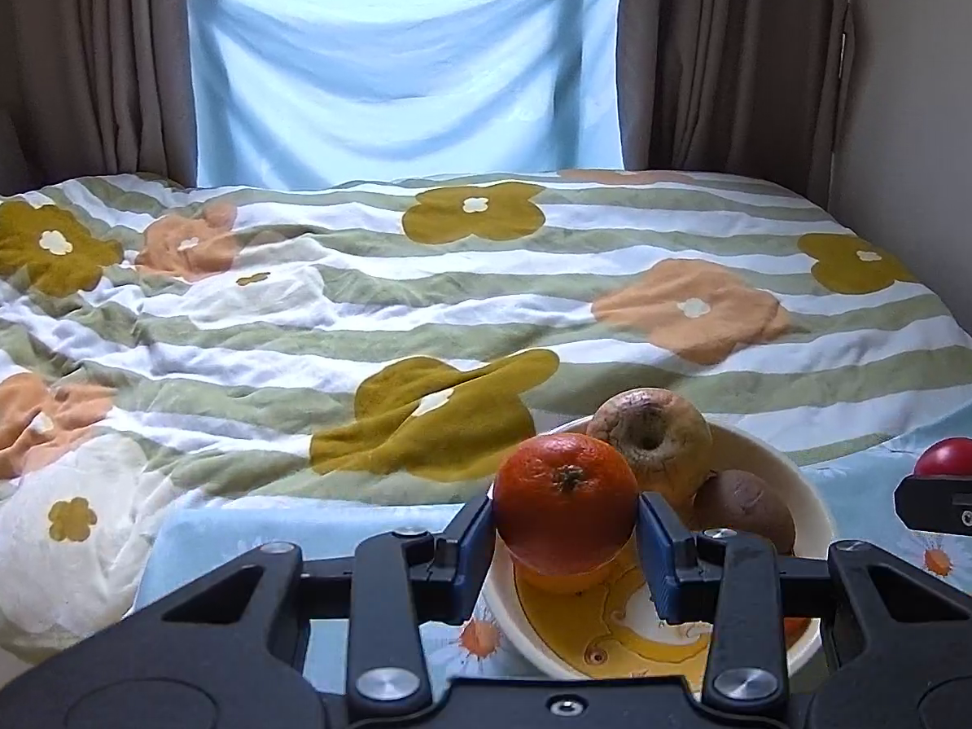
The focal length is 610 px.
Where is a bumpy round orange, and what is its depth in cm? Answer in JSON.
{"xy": [563, 503], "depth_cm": 13.5}
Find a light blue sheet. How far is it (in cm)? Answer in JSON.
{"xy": [405, 59], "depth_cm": 131.1}
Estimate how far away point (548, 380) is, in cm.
70.0
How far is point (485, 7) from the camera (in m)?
1.270
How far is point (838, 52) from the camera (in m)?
1.193
